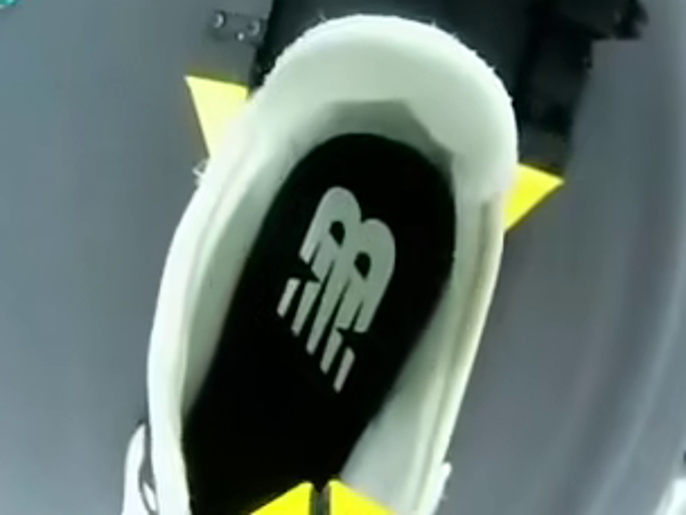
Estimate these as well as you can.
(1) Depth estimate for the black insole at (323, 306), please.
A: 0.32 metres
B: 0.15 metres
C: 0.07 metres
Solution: B
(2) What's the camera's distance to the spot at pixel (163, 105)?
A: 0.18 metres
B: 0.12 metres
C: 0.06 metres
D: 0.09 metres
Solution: A
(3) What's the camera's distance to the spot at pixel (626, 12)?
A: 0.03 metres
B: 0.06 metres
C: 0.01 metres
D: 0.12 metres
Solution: D
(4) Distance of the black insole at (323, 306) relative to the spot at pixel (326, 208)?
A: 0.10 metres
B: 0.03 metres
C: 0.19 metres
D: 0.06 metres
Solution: B
